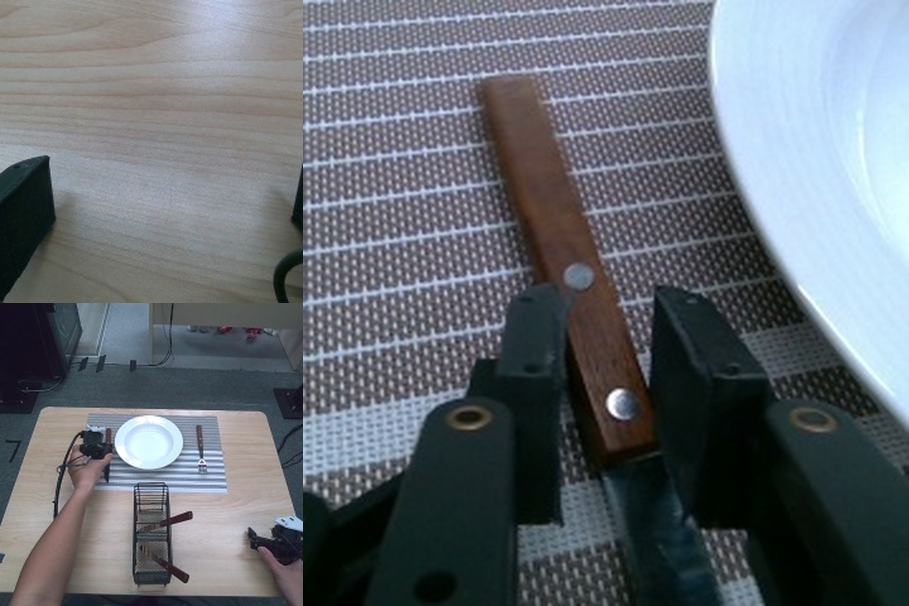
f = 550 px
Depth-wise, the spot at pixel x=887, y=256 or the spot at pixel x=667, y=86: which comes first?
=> The spot at pixel x=887, y=256 is closer to the camera.
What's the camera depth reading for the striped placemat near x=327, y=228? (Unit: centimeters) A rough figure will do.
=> Estimated at 12 cm.
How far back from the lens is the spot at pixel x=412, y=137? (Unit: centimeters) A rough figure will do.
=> 14 cm from the camera.
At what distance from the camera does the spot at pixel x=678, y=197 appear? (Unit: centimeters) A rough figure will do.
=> Somewhere near 14 cm.
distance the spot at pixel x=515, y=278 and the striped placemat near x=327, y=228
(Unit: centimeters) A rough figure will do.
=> 5 cm
